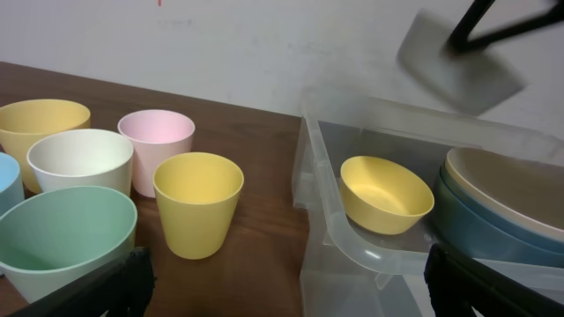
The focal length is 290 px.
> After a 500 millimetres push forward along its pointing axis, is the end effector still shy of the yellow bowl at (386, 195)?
No
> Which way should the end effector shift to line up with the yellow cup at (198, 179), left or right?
Left
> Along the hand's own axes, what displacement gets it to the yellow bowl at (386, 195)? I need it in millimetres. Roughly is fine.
Right: 146 millimetres, down: 154 millimetres and forward: 275 millimetres
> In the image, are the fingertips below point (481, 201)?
Yes
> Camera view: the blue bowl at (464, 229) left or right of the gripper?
Right
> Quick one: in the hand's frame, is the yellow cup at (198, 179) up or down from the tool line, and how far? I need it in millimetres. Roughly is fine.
Down: 75 millimetres
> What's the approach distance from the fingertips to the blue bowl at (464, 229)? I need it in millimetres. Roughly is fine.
185 millimetres
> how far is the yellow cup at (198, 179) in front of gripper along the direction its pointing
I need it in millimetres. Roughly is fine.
182 millimetres
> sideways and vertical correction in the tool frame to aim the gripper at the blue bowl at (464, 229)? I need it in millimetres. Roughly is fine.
Right: 206 millimetres and down: 142 millimetres
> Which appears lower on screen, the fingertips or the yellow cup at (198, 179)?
The fingertips
